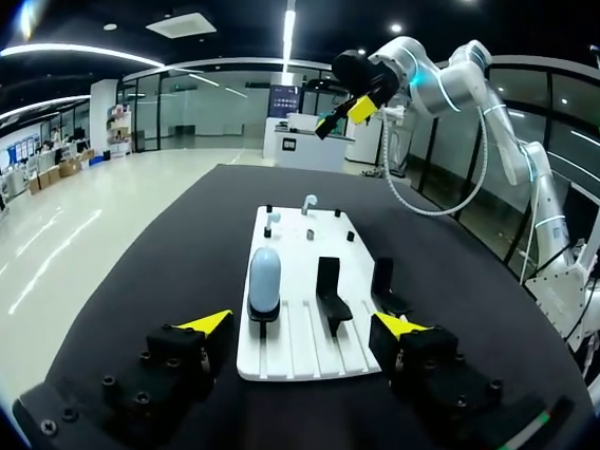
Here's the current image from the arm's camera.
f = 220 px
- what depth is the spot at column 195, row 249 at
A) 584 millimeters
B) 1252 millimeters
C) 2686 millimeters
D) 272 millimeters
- D
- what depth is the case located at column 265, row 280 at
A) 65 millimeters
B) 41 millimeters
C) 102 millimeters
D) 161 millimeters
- D
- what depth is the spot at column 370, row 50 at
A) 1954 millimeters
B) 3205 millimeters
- B
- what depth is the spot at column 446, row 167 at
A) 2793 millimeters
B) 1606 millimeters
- A
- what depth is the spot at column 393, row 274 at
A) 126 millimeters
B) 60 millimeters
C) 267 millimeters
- C
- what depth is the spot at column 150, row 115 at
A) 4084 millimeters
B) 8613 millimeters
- A
